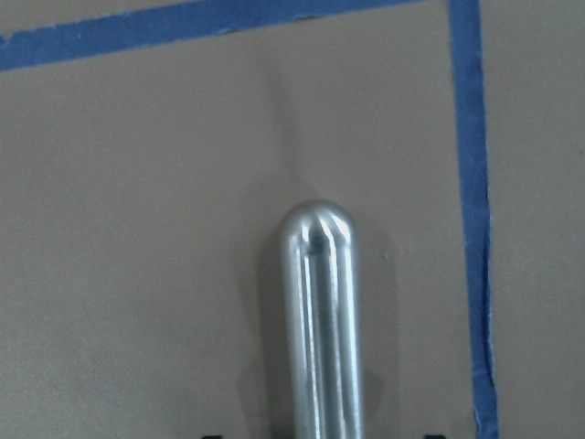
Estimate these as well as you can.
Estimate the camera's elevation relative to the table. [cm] 13.7
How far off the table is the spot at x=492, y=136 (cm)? 0.0
